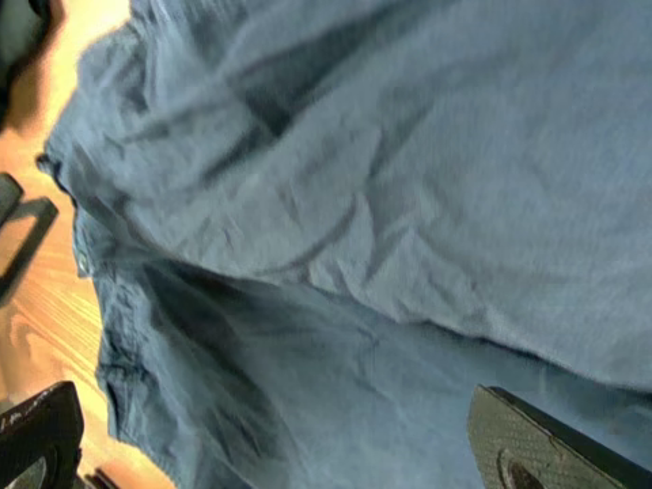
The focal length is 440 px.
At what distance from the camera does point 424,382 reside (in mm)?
205

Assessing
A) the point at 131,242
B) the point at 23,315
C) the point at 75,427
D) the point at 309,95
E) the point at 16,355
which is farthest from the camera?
the point at 16,355

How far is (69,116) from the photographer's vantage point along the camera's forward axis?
240 millimetres

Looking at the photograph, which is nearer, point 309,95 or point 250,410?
point 309,95

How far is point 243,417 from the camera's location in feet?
0.976

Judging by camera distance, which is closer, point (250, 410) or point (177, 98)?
point (177, 98)

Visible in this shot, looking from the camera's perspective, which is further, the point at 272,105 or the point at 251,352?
the point at 251,352

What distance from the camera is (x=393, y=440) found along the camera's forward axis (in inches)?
8.78

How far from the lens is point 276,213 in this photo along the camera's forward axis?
6.87 inches

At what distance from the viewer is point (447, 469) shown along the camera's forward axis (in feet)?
0.679

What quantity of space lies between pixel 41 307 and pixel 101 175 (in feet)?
1.322

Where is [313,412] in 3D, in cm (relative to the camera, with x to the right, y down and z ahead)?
(-0.8, 9.7, 25.5)

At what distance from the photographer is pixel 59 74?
1.202 ft

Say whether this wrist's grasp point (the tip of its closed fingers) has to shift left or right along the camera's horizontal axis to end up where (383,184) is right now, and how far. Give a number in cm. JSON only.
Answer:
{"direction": "right", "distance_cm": 2.9}

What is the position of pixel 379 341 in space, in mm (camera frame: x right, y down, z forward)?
(25, 47, 217)

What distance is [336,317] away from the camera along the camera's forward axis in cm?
23.0

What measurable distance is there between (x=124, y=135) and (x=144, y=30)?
5.3 cm

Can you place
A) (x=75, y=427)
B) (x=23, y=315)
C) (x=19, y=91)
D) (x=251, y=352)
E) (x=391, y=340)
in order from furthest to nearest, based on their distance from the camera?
(x=23, y=315) → (x=19, y=91) → (x=251, y=352) → (x=391, y=340) → (x=75, y=427)

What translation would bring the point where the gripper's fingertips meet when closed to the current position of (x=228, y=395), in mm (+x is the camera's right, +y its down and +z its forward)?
(-59, 71, 206)

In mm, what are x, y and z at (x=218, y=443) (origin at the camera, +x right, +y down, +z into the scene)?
(-81, 148, 322)

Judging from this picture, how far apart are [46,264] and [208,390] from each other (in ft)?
1.015

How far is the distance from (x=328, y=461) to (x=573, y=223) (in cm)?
19.2

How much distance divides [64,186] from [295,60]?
0.180m

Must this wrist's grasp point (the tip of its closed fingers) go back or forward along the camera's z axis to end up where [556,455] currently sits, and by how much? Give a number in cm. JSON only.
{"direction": "back", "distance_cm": 2.3}

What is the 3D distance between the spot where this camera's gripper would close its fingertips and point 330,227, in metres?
0.083

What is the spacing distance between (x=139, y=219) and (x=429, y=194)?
0.149 meters

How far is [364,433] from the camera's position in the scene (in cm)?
23.4
